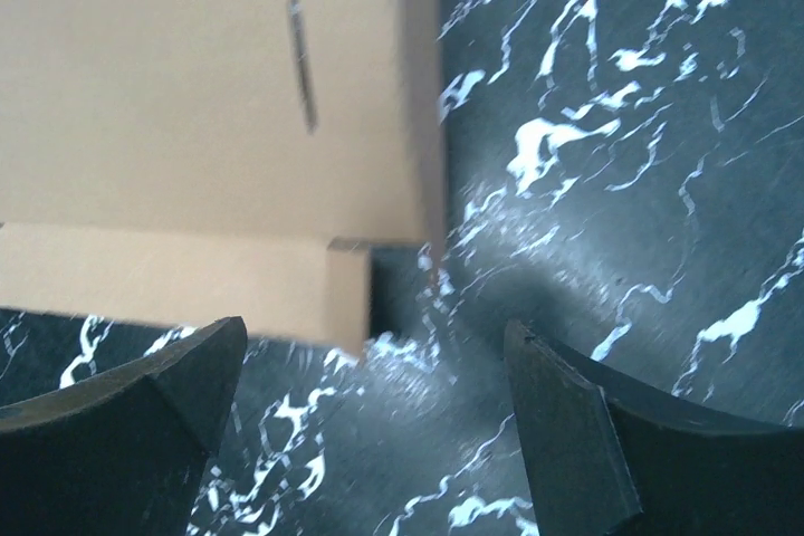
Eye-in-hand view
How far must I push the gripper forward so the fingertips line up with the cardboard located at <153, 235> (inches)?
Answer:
~5.3 in
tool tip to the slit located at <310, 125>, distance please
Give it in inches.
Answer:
~5.3 in
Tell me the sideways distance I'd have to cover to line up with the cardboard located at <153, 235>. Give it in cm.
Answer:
left 14.4 cm
